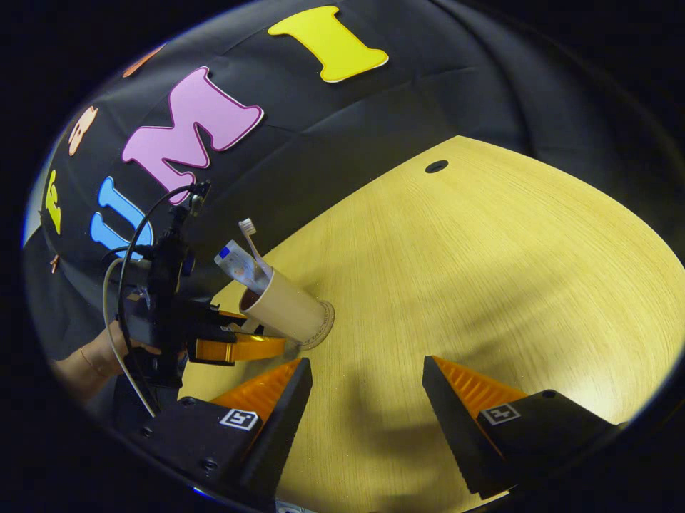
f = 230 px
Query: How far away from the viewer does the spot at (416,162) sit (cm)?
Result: I'd say 50.7 cm.
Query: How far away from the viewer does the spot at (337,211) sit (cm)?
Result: I'd say 57.4 cm.
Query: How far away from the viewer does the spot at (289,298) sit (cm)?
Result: I'd say 28.3 cm.
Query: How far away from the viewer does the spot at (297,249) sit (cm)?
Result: I'd say 56.2 cm.
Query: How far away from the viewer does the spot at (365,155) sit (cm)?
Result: I'd say 53.6 cm.
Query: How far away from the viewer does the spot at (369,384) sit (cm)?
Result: I'd say 20.1 cm.
